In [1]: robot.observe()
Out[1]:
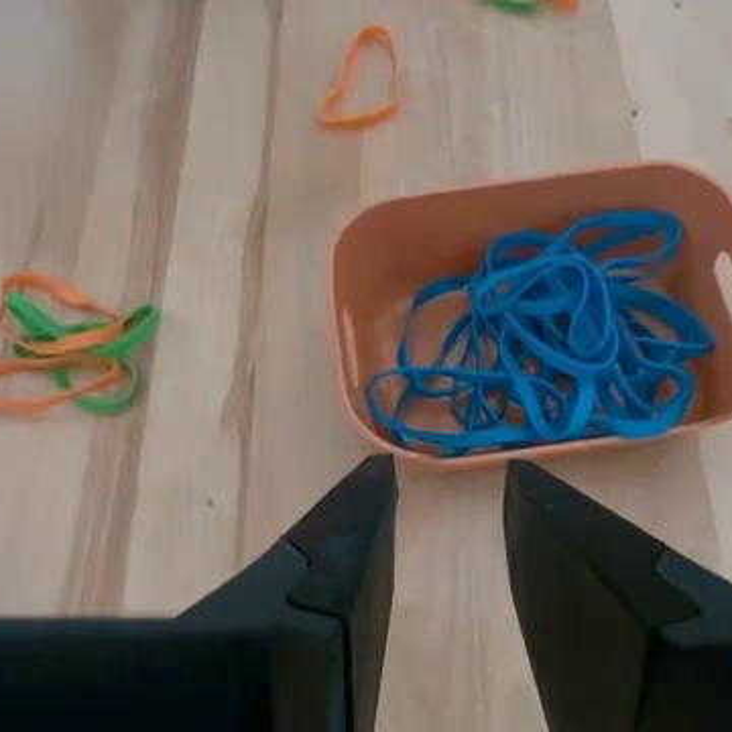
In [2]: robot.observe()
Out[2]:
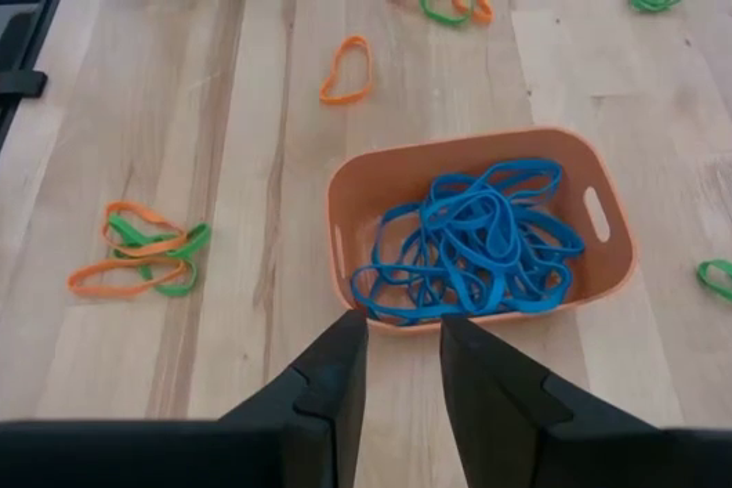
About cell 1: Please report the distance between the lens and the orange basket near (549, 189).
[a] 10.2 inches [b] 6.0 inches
a
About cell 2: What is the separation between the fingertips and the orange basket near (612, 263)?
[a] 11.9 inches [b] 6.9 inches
b
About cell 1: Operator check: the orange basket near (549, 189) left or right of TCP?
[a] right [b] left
a
